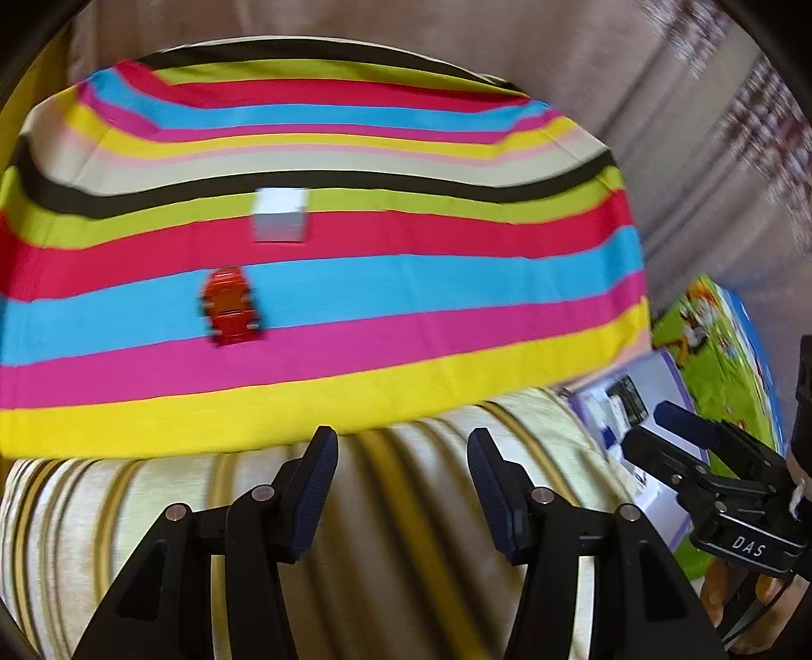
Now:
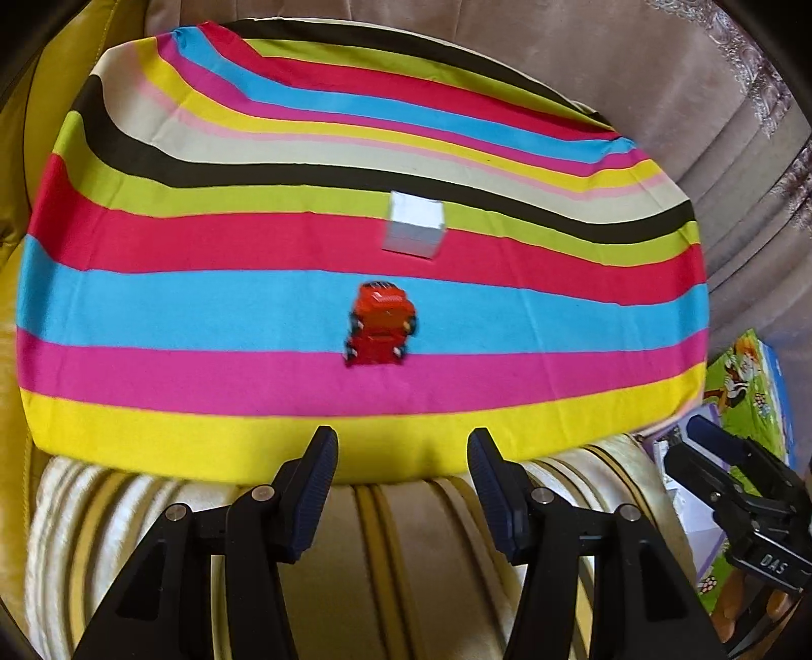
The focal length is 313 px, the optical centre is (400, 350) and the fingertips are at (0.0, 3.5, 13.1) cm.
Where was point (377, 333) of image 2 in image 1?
[227, 312]
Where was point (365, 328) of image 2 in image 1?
[216, 309]
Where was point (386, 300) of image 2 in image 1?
[221, 279]
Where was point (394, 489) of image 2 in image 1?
[254, 452]
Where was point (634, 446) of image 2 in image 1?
[548, 399]
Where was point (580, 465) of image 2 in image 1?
[463, 421]
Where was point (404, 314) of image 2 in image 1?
[239, 290]
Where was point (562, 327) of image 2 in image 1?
[450, 286]
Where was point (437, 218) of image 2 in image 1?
[298, 202]
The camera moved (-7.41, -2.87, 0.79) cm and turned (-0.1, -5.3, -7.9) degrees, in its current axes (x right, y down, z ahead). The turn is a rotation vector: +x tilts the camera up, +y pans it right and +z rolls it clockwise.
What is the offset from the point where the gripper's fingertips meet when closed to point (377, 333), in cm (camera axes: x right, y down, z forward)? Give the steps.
In image 1: (227, 312)
Lens distortion: too large to triangulate
Estimated depth ≈ 17.0 cm
Right of the camera = (x − centre x) × depth / focal length = (377 − 400) × 17.0 / 313 = -1.2 cm
Down from the camera = (y − centre y) × depth / focal length = (333 − 350) × 17.0 / 313 = -0.9 cm
From the fingertips = (right, down, depth) − fingertips = (-1.2, -0.9, 17.0) − (0.0, 3.5, 13.1) = (-1.2, -4.4, 3.9) cm
Between the fingers? no
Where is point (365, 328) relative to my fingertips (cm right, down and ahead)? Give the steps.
In image 1: (216, 309)
Lens distortion: too large to triangulate
Estimated depth ≈ 16.4 cm
Right of the camera = (x − centre x) × depth / focal length = (365 − 400) × 16.4 / 313 = -1.8 cm
Down from the camera = (y − centre y) × depth / focal length = (328 − 350) × 16.4 / 313 = -1.2 cm
From the fingertips = (right, down, depth) − fingertips = (-1.8, -1.2, 16.4) − (0.0, 3.5, 13.1) = (-1.8, -4.7, 3.3) cm
Between the fingers? no
